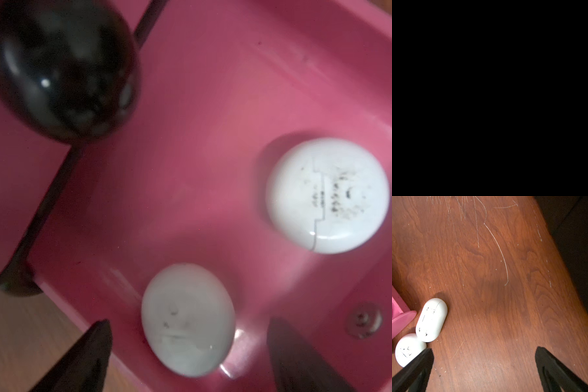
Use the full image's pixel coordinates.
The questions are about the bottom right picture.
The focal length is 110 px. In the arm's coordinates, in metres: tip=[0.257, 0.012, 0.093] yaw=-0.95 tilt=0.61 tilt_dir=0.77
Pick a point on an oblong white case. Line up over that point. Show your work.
Oblong white case: at (431, 319)
Spot straight below the gripper: (492, 333)
Offset right in the image ≈ -0.092 m
Offset up in the image ≈ 0.021 m
Image right, in the arm's axes = (cos(yaw), sin(yaw)) = (cos(-0.95), sin(-0.95)) = (0.582, -0.813)
Image up, in the arm's axes = (-sin(yaw), cos(yaw)) = (0.813, 0.582)
Move = offset right × image right + offset up × image up = -0.092 × (0.582, -0.813) + 0.021 × (0.813, 0.582) = (-0.036, 0.087) m
Target = tip + move = (0.257, 0.012) + (-0.036, 0.087) = (0.221, 0.099) m
Distance to move = √((-0.036)² + 0.087²) = 0.094 m
Lined up before moving (within 0.02 m)? 0.094 ≥ 0.02, so no
